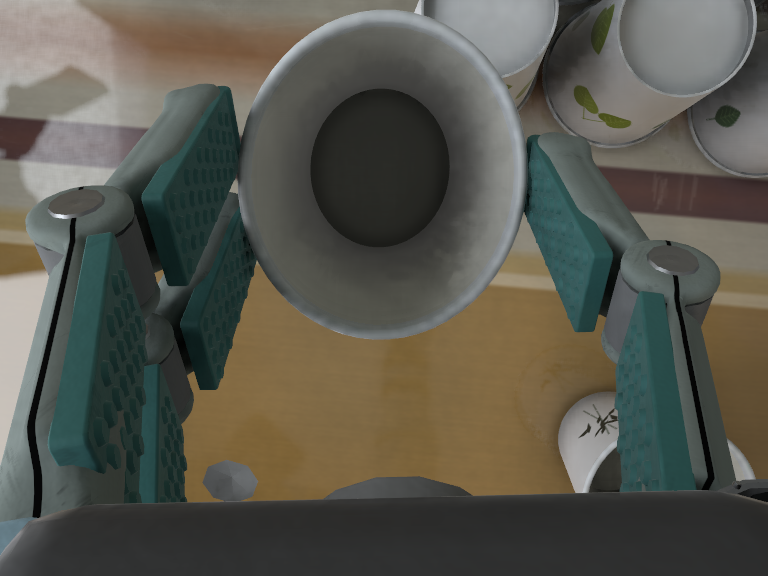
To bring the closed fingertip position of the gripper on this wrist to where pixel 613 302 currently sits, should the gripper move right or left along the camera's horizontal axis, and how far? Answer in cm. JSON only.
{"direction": "right", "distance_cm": 3.9}

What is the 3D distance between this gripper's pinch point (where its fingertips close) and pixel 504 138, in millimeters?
34

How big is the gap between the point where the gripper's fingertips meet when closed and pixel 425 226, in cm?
8.0

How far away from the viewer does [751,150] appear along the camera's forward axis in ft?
0.929

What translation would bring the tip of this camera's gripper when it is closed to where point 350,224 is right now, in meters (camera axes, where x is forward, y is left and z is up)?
(0.078, 0.012, 0.005)

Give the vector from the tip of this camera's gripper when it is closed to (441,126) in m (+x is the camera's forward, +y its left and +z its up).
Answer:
(0.069, -0.019, 0.036)

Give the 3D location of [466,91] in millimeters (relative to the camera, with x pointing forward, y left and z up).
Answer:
(152, -20, 49)

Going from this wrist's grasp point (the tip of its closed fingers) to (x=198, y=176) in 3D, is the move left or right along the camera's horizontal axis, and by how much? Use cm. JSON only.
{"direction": "left", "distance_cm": 3.3}

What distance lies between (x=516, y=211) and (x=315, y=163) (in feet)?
0.292

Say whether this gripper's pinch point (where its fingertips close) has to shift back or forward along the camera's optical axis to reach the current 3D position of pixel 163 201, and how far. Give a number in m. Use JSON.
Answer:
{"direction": "back", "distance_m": 0.038}

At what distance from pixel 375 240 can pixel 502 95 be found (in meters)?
0.088

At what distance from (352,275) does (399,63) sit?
6.0 centimetres

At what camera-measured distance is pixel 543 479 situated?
0.333 meters

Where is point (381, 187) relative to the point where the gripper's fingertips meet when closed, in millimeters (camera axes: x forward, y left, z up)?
(75, 1, 17)

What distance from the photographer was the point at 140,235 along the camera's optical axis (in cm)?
9.5

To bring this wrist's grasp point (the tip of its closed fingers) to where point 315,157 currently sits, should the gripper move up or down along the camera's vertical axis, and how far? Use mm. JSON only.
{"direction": "up", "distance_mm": 27}

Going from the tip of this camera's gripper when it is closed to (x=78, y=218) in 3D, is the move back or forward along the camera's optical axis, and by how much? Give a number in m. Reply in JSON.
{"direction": "back", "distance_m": 0.045}

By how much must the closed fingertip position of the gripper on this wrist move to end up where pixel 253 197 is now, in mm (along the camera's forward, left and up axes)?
(8, 30, 4)

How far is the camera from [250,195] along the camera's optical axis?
0.138m

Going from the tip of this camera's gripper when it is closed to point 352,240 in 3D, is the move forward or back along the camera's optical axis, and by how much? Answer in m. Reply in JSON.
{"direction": "forward", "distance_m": 0.079}
